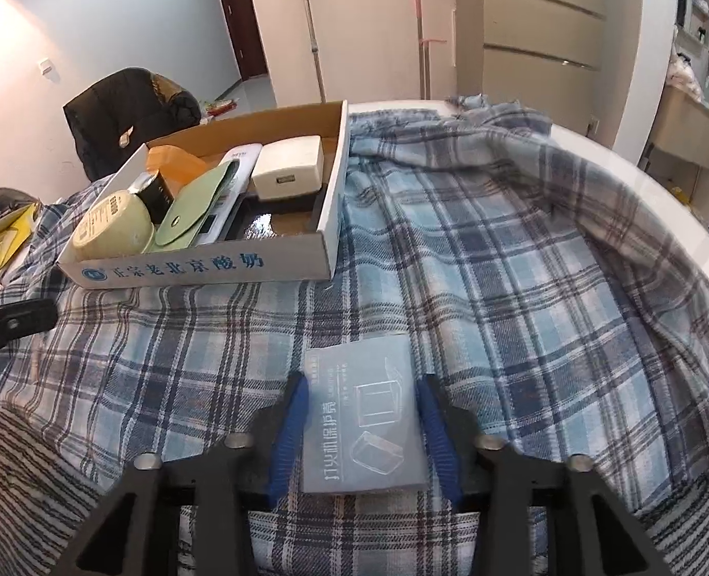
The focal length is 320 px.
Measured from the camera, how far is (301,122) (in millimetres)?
276

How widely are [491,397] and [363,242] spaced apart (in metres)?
0.119

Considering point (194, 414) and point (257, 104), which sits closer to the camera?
point (194, 414)

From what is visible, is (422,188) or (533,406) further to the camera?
(422,188)

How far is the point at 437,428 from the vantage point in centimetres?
8.7

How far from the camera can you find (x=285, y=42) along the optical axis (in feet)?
3.883

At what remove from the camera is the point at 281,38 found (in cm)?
117.1

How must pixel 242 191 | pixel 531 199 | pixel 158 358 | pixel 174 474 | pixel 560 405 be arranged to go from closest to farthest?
pixel 174 474 → pixel 560 405 → pixel 158 358 → pixel 531 199 → pixel 242 191

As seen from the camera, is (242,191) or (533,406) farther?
(242,191)

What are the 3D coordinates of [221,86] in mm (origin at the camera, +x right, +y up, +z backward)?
(-1600, 2428, -3008)

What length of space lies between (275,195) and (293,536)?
20.0cm

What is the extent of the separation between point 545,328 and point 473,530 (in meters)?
0.111

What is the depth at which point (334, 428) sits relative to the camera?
0.100 m

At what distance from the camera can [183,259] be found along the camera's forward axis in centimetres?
17.0

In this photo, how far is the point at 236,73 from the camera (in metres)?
3.308

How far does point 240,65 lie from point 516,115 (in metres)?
4.476

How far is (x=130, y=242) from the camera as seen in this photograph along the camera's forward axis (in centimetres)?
19.4

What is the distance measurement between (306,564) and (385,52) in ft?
5.553

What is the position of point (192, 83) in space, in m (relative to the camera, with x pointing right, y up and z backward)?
(-1.658, 2.110, -2.434)

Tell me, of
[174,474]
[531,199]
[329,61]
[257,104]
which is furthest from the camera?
[257,104]

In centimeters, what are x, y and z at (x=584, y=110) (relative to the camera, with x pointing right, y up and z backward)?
(95.4, 75.8, -90.9)

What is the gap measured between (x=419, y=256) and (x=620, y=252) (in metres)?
0.140

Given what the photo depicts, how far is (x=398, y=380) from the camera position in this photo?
0.353 ft
